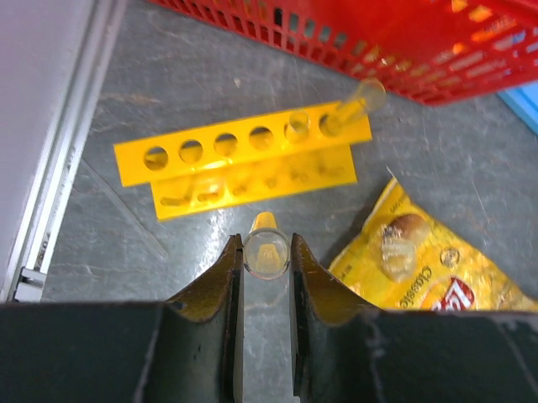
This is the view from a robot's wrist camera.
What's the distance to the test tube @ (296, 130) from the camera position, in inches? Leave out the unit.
11.6

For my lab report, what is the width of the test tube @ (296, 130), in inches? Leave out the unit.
0.9

